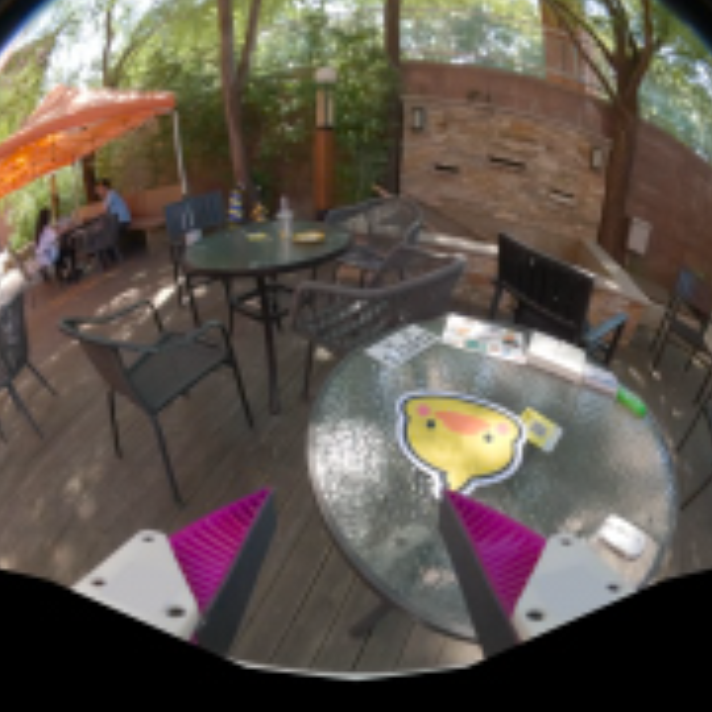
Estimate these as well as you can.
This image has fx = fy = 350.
Query: How far away does point 452,92 sit from the point where this was shot? Report lengths in feet.
Result: 10.6
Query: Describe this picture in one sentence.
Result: A gripper with magenta fingers is held near a round glass table with a yellow cartoon face mat on it, on a shaded wooden patio with more tables and chairs.
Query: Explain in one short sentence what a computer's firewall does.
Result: It filters network traffic to block unwanted connections.
Query: Let me know the depth of the black chair at 539,290. Report lengths in feet.
Result: 4.0
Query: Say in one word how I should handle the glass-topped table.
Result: Carefully
Query: How far from the camera would you say point 120,211 is? Report lengths in feet.
Result: 11.0
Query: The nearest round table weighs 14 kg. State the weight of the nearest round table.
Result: 14 kg
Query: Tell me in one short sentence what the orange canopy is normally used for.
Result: It gives people shade from the sun.
Query: Point 413,144 or point 267,255: which one is farther away from the camera?
Result: point 413,144
